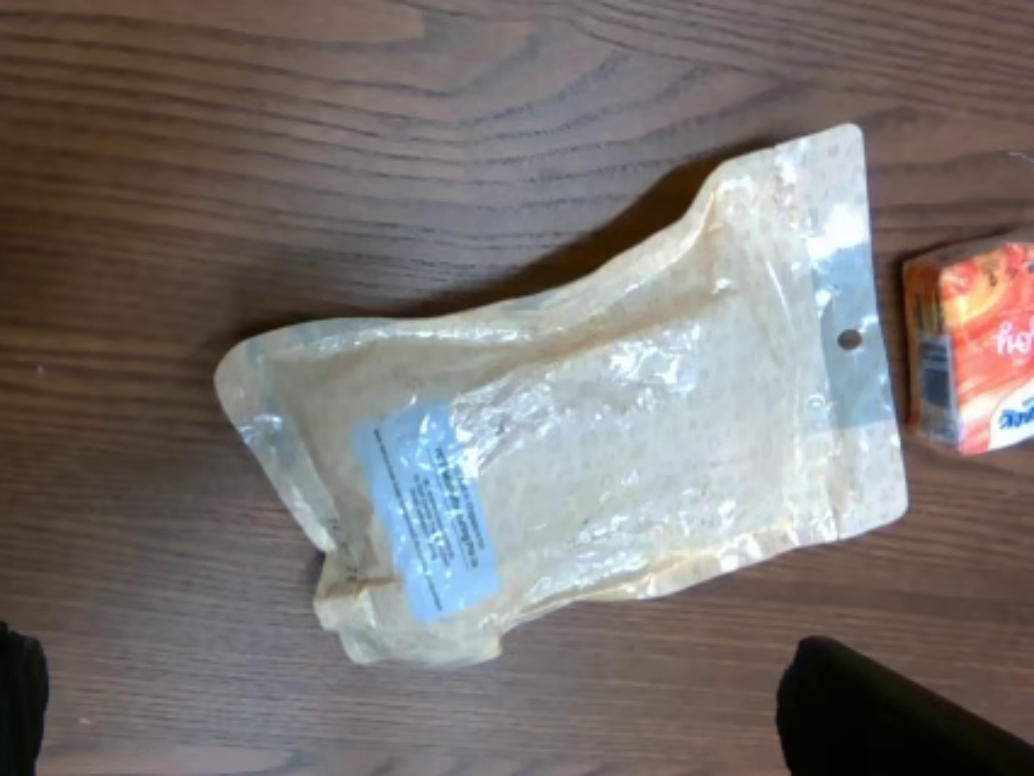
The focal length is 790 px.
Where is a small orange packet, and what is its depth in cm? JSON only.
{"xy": [991, 289], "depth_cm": 28.0}
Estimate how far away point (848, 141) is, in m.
0.26
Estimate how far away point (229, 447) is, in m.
0.29
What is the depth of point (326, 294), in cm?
27.8
